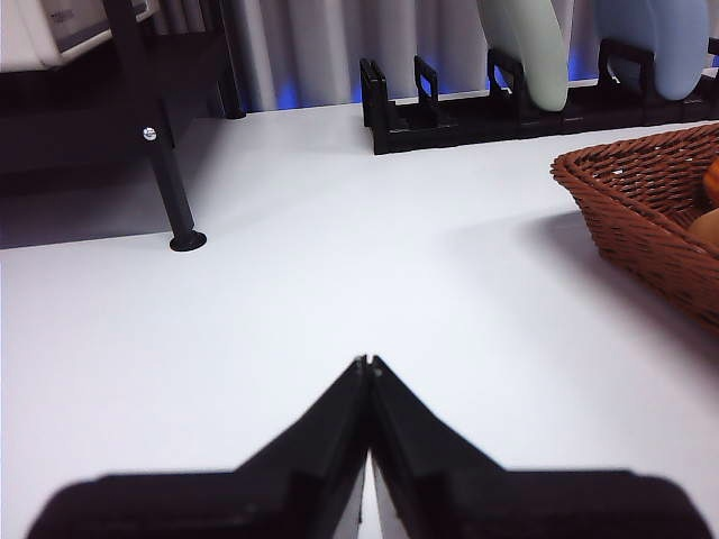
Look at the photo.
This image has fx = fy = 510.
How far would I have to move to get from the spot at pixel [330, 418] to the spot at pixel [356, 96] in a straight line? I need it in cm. 74
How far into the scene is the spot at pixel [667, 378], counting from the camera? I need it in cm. 26
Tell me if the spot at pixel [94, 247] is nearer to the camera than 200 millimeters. no
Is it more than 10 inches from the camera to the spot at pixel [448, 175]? yes
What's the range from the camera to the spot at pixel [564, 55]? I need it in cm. 52
